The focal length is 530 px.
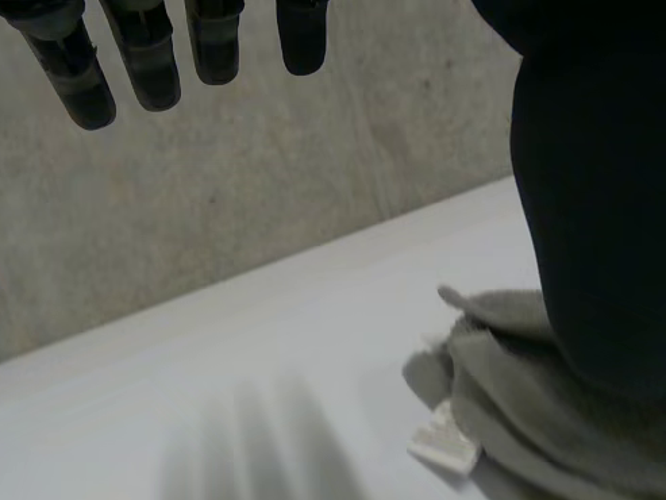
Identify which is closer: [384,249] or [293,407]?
[293,407]

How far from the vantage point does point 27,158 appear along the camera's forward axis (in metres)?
0.59

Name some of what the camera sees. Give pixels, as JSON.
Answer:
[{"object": "white label", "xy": [445, 441]}, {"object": "towel", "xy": [564, 456]}]

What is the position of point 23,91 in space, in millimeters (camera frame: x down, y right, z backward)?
(-174, -338, -575)

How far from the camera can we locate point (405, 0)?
66.8 centimetres

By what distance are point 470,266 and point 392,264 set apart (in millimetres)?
92

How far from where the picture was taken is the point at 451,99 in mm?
707

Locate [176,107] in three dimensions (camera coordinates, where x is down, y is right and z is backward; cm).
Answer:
(-16.5, -18.2, -61.8)

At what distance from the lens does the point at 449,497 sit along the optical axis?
23.8 cm

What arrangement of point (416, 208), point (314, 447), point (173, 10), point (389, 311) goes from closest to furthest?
point (314, 447) < point (389, 311) < point (173, 10) < point (416, 208)

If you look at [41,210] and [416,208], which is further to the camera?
[416,208]

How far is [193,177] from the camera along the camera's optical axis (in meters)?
0.64

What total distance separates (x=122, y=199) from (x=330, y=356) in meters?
0.36

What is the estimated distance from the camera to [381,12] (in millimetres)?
663

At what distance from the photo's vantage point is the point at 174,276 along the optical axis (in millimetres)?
653

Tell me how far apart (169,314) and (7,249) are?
201mm

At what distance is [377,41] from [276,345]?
419mm

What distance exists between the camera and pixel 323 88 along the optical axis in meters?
0.66
